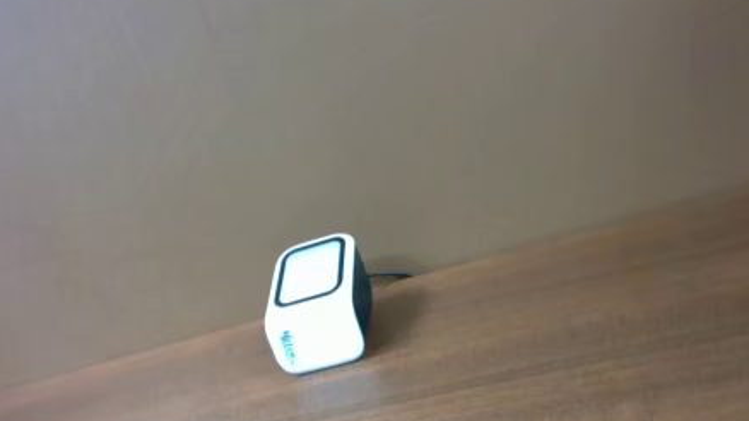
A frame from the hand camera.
Operator: Hey, how wide's the boxy white scanner (cm)? Roughly is fine.
Robot: roughly 10 cm
Operator: Give me the depth of the boxy white scanner. (in cm) Roughly is fine.
Robot: roughly 51 cm
